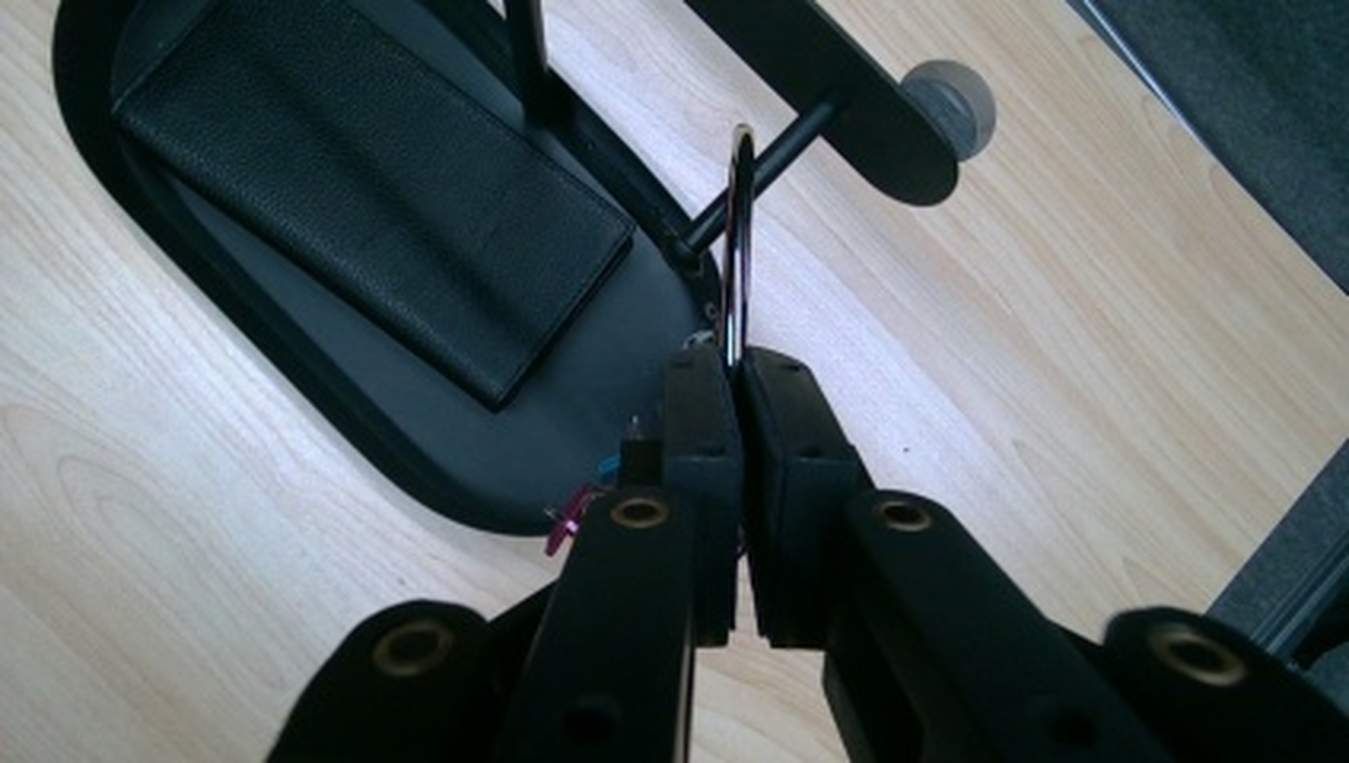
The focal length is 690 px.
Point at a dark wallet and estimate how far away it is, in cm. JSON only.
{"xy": [300, 119], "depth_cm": 27.0}
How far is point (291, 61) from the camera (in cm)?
27.1
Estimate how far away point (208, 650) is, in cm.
27.3
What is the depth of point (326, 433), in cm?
28.3
